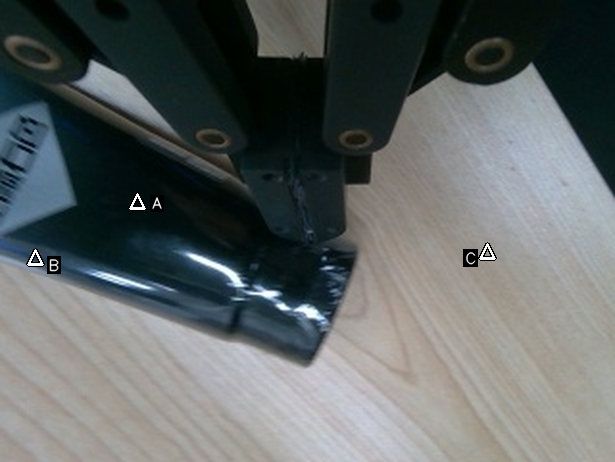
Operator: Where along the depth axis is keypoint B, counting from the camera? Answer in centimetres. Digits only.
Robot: 11.1
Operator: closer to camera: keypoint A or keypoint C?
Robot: keypoint A
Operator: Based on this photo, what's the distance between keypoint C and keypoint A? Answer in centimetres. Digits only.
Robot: 11.3
